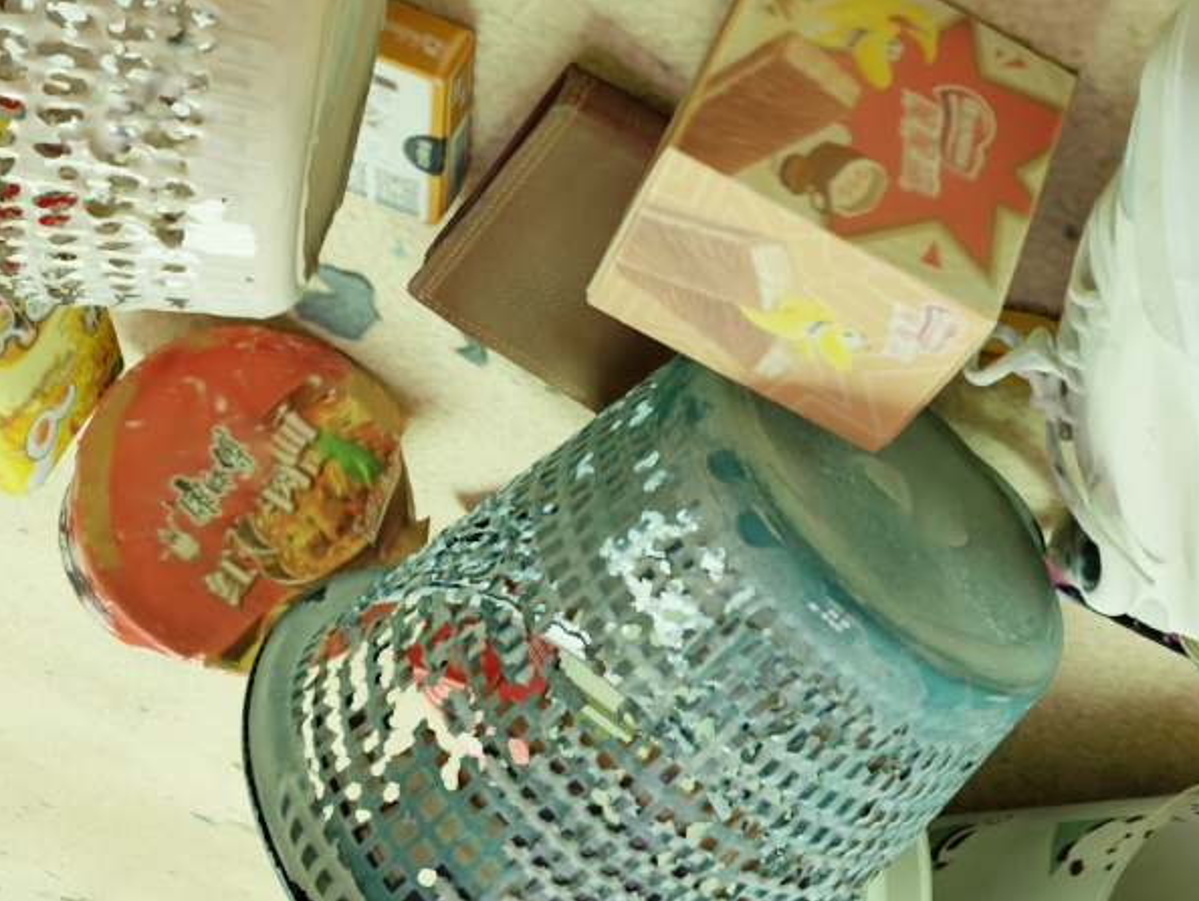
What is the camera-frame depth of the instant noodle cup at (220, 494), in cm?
75.5
